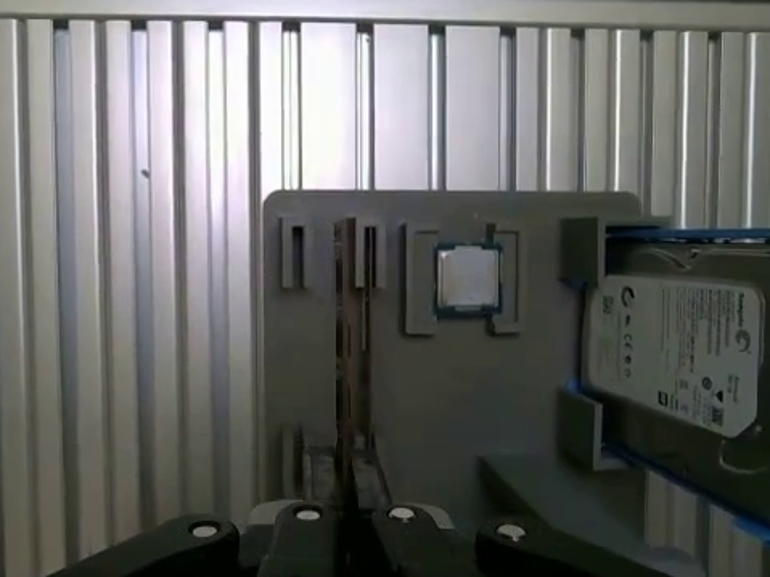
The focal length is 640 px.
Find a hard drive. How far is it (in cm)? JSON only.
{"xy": [696, 327], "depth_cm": 25.3}
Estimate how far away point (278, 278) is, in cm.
32.8
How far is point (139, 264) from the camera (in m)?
0.333
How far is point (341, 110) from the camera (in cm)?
33.7
